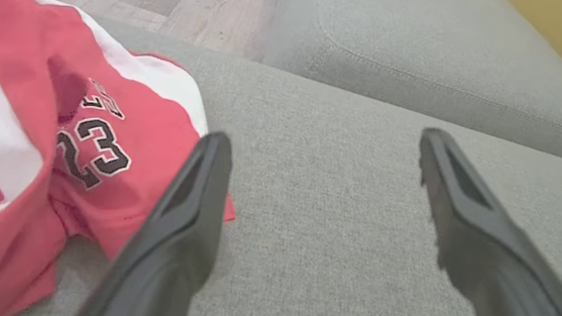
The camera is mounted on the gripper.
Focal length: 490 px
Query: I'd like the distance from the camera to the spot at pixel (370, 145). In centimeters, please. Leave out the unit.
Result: 38.4
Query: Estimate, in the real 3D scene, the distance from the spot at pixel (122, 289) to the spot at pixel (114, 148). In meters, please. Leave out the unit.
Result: 0.171
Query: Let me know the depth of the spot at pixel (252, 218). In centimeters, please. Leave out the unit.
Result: 28.6
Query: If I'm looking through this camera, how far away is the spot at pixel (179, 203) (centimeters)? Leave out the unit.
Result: 8.7
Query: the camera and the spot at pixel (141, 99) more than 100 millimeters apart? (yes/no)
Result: Yes
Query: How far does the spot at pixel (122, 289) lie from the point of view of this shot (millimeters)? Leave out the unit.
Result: 71
